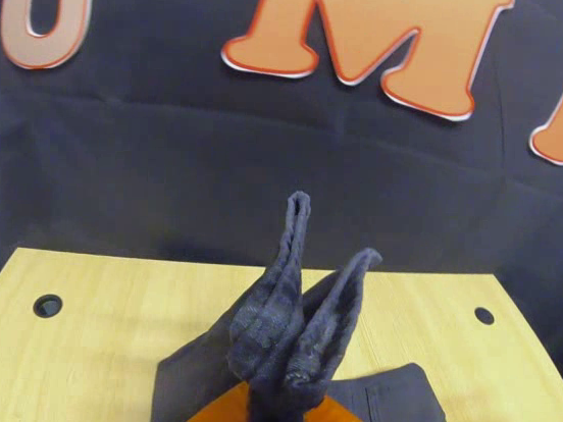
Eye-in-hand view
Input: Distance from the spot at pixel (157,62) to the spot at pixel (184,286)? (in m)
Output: around 0.410 m
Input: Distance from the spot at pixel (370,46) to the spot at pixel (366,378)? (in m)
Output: around 0.536 m
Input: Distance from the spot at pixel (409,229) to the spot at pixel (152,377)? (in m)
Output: around 0.528 m
